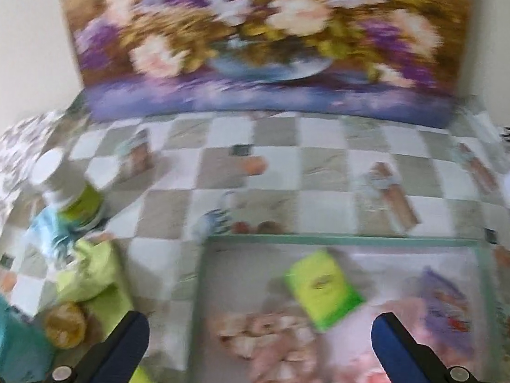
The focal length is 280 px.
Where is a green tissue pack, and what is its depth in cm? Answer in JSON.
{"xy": [322, 290], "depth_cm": 23.5}
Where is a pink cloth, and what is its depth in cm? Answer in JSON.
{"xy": [276, 350], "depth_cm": 21.4}
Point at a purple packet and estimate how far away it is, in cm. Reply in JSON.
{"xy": [444, 308], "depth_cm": 19.3}
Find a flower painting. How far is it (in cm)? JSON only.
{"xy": [262, 12], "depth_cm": 28.2}
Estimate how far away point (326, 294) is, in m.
0.233
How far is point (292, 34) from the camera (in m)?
0.300
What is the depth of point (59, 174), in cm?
23.7
